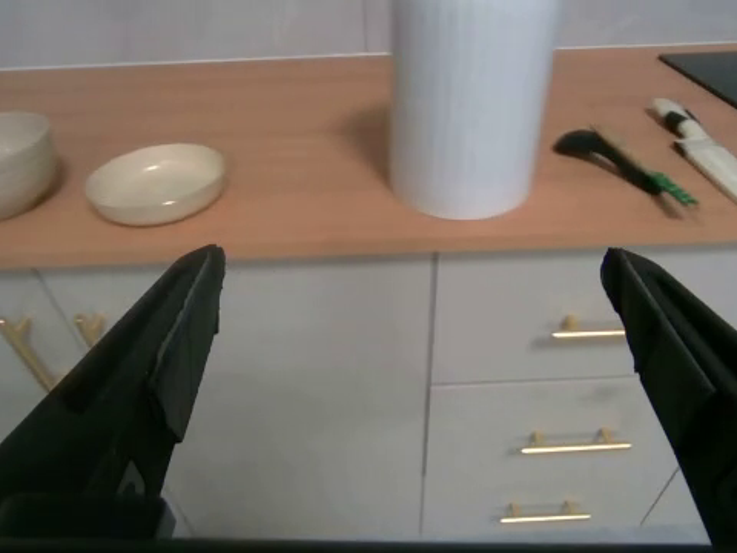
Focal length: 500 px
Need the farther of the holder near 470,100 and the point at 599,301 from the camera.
the point at 599,301
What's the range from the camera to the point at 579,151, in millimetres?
552 mm
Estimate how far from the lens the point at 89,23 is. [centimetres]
87.2 cm
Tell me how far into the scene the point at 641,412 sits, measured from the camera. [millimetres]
663 mm
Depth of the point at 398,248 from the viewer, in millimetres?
446 mm
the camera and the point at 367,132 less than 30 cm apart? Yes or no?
no
